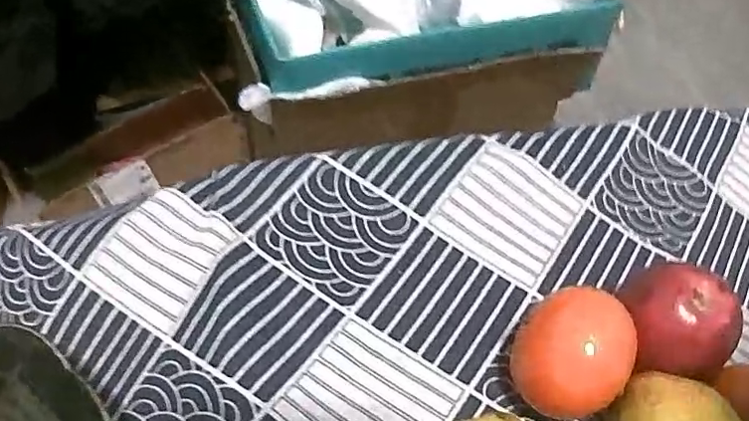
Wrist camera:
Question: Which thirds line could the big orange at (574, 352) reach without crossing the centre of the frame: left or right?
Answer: right

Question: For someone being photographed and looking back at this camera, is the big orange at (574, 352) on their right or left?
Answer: left

